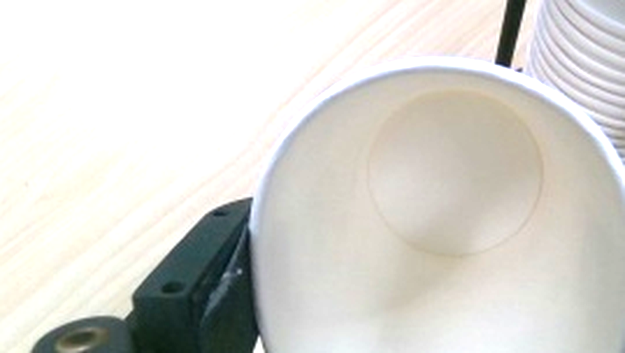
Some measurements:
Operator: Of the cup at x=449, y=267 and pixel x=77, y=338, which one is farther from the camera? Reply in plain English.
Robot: The cup at x=449, y=267 is the farther one.
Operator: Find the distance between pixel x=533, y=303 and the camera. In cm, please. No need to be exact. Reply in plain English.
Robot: I'd say 9 centimetres.
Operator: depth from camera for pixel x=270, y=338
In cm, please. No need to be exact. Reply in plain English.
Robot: Approximately 9 centimetres.
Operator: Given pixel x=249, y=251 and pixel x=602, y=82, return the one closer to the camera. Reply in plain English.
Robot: Pixel x=249, y=251, it seems.
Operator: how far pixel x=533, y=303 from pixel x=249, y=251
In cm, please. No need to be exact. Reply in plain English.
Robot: Around 5 centimetres.
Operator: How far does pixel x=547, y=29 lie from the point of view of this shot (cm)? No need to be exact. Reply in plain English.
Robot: 17 centimetres or so.
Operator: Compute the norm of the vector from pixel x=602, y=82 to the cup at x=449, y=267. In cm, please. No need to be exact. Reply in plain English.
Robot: About 9 centimetres.
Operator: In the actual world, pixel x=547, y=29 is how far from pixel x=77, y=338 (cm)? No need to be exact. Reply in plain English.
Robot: About 16 centimetres, straight-line.
